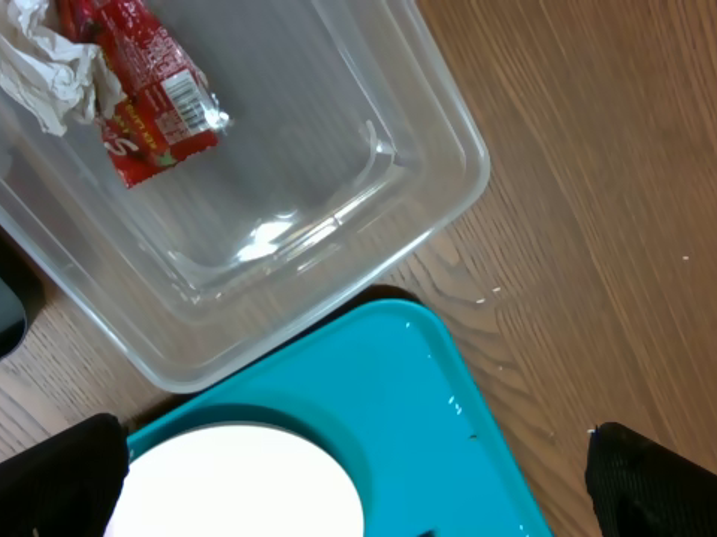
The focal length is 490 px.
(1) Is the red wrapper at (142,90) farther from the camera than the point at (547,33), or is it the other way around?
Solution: the point at (547,33)
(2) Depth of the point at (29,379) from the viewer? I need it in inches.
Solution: approximately 12.0 in
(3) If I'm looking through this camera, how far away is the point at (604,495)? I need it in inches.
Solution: approximately 3.5 in
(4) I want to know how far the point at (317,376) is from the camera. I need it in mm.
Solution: approximately 343 mm
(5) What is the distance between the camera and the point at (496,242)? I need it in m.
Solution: approximately 0.349 m
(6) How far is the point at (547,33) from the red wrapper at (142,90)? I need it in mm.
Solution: approximately 255 mm
